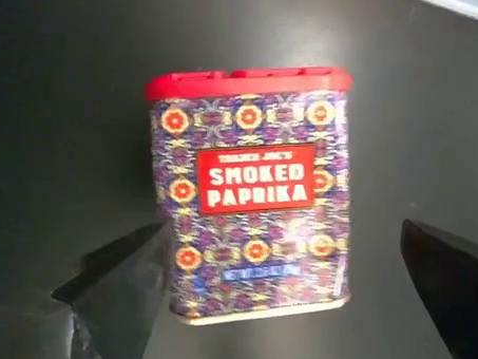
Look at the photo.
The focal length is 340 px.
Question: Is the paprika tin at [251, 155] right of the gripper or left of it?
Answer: The answer is left.

